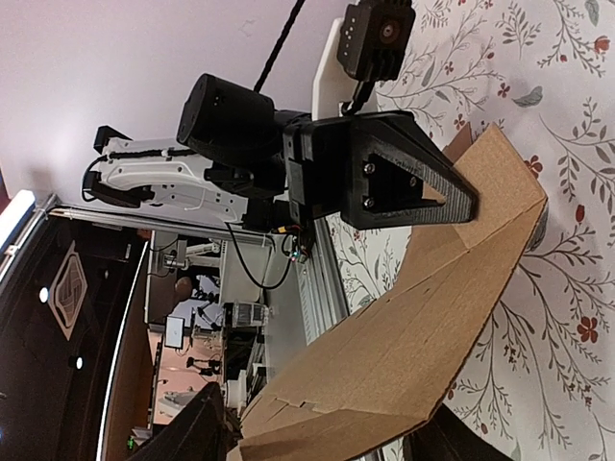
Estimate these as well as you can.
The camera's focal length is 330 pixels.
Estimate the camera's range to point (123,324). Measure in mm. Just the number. 4144
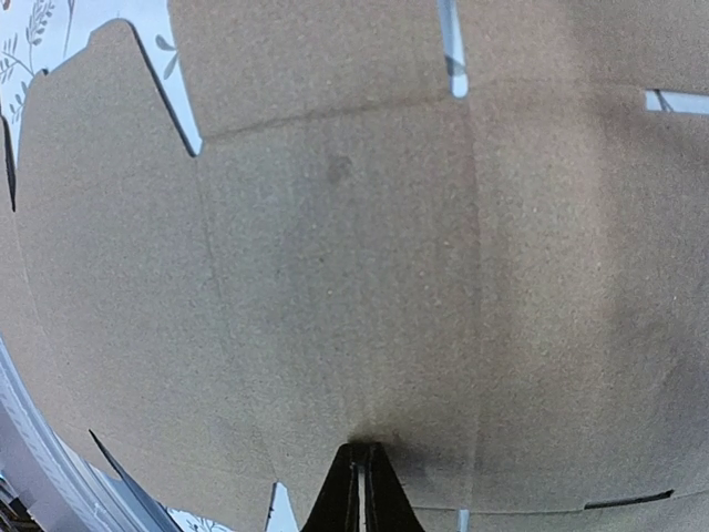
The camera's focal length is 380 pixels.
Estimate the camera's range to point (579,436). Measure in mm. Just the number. 78
